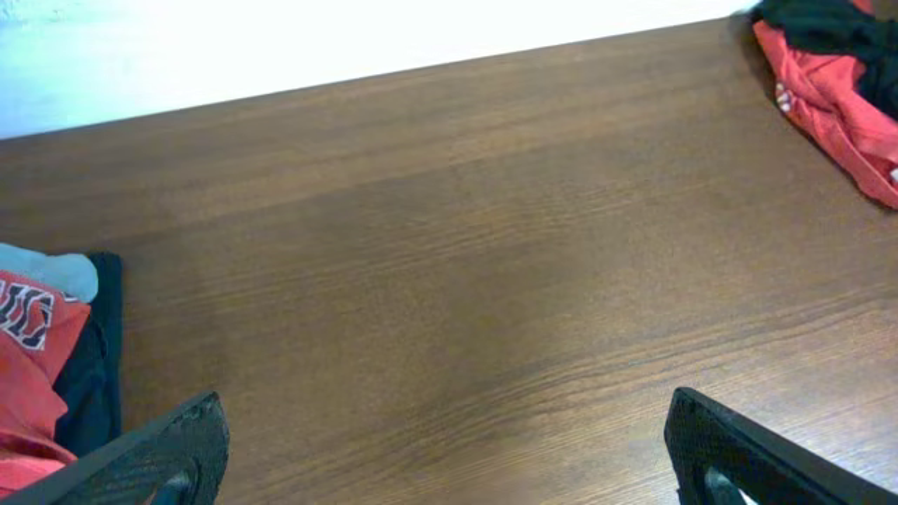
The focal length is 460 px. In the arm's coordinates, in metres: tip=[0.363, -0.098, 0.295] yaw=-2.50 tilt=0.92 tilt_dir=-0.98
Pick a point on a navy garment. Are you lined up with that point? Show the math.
Navy garment: pixel (89, 427)
Spot straight below the gripper: (424, 461)
Offset right in the image ≈ -0.250 m
Offset up in the image ≈ 0.018 m
Image right, in the arm's axes = (cos(yaw), sin(yaw)) = (cos(-2.50), sin(-2.50)) = (-0.801, -0.598)
Image up, in the arm's axes = (-sin(yaw), cos(yaw)) = (0.598, -0.801)
Move = offset right × image right + offset up × image up = -0.250 × (-0.801, -0.598) + 0.018 × (0.598, -0.801) = (0.211, 0.135) m
New position = tip + move = (0.363, -0.098) + (0.211, 0.135) = (0.574, 0.037) m
Distance to move = √(0.211² + 0.135²) = 0.250 m
Lined up (within 0.02 m)? 0.250 ≥ 0.02, so no
